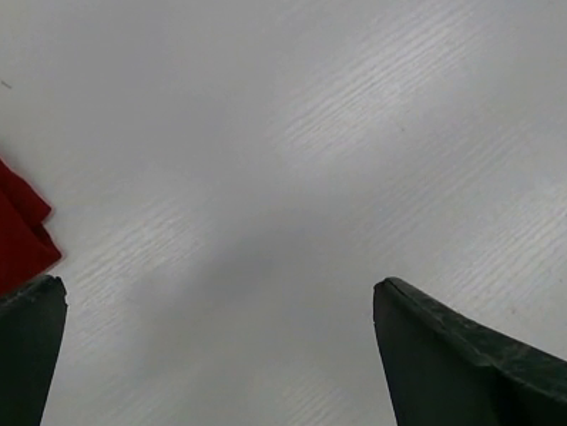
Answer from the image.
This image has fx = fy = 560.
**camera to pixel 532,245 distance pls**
0.32 meters

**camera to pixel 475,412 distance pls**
0.09 meters

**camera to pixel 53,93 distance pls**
0.29 meters

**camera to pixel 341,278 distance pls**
0.30 meters

